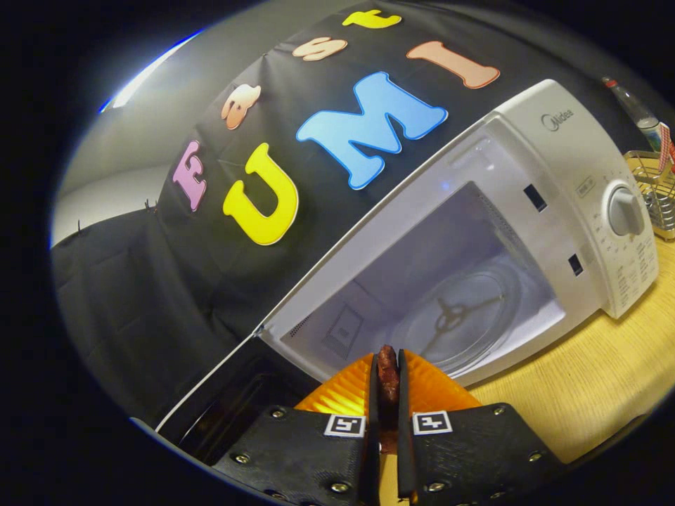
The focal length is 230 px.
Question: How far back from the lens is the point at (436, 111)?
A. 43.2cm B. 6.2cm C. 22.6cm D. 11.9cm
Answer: A

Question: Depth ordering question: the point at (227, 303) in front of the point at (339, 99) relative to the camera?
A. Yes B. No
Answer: B

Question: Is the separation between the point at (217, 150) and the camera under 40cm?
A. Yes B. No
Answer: B

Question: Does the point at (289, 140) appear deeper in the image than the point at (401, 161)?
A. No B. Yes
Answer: B

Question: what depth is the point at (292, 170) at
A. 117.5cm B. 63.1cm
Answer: B

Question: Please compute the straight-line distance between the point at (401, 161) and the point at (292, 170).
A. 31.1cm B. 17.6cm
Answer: A

